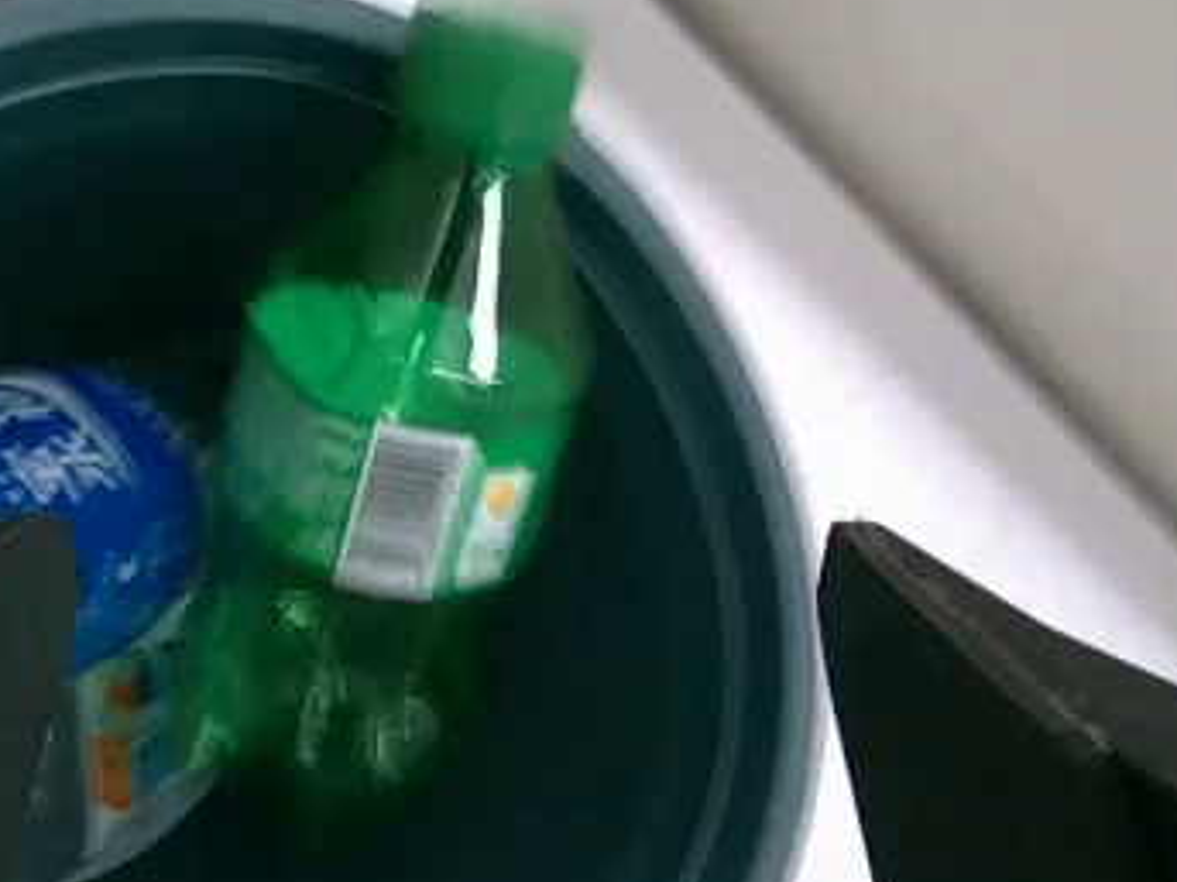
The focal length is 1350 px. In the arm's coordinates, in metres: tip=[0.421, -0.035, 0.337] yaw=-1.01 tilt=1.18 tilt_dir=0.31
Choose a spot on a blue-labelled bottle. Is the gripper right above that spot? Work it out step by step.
Blue-labelled bottle: at (111, 489)
Where the gripper would land: (114, 610)
Offset right in the picture ≈ -0.004 m
Offset up in the picture ≈ 0.022 m
Picture right, in the arm's axes = (cos(yaw), sin(yaw)) = (cos(-1.01), sin(-1.01)) = (0.532, -0.847)
Picture up, in the arm's axes = (-sin(yaw), cos(yaw)) = (0.847, 0.532)
Move = offset right × picture right + offset up × picture up = -0.004 × (0.532, -0.847) + 0.022 × (0.847, 0.532) = (0.017, 0.015) m
Target = tip + move = (0.421, -0.035) + (0.017, 0.015) = (0.438, -0.020) m
Distance to move = √(0.017² + 0.015²) = 0.023 m
Lined up (within 0.02 m)? 0.023 ≥ 0.02, so no
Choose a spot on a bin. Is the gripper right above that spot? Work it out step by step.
Bin: at (763, 595)
Where the gripper would land: (114, 610)
Offset right in the picture ≈ 0.124 m
Offset up in the picture ≈ 0.006 m
Picture right, in the arm's axes = (cos(yaw), sin(yaw)) = (cos(-1.01), sin(-1.01)) = (0.532, -0.847)
Picture up, in the arm's axes = (-sin(yaw), cos(yaw)) = (0.847, 0.532)
Move = offset right × picture right + offset up × picture up = 0.124 × (0.532, -0.847) + 0.006 × (0.847, 0.532) = (0.071, -0.102) m
Target = tip + move = (0.421, -0.035) + (0.071, -0.102) = (0.492, -0.137) m
Distance to move = √(0.071² + (-0.102)²) = 0.124 m
Lined up (within 0.02 m)? 0.124 ≥ 0.02, so no
